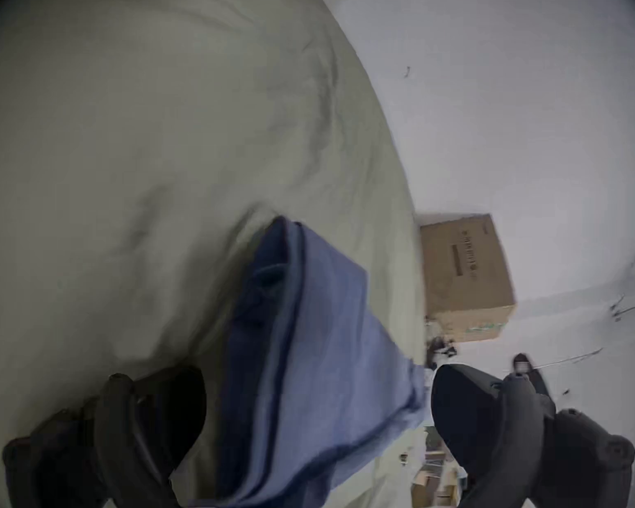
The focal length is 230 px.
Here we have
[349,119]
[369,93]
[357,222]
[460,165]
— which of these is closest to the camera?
[357,222]

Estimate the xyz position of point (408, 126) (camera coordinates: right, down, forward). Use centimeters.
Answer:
(41.0, -58.3, 90.6)

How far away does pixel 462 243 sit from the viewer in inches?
46.74

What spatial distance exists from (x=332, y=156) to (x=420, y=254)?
1089mm

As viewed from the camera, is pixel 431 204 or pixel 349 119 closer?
pixel 349 119

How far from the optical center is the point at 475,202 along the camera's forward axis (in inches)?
44.40

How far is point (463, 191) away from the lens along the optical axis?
1.098 meters

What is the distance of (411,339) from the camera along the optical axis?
0.602 m

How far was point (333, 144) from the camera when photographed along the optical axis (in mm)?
242

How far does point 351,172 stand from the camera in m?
0.281

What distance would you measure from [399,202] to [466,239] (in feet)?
2.766

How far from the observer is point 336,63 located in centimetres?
31.9

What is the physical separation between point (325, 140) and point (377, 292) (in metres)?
0.208

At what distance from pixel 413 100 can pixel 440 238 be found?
0.810 metres

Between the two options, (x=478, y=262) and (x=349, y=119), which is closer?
(x=349, y=119)

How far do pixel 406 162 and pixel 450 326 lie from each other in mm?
893

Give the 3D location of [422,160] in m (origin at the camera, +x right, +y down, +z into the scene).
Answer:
(0.519, -0.472, 1.030)

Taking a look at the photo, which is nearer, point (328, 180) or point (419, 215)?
point (328, 180)

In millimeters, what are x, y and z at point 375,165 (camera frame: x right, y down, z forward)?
(112, -173, 423)

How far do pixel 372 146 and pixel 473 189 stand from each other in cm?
98.8

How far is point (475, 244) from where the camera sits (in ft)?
3.746

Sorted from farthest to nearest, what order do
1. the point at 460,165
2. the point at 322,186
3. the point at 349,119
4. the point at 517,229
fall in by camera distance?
the point at 517,229, the point at 460,165, the point at 349,119, the point at 322,186

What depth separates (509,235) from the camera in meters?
1.228
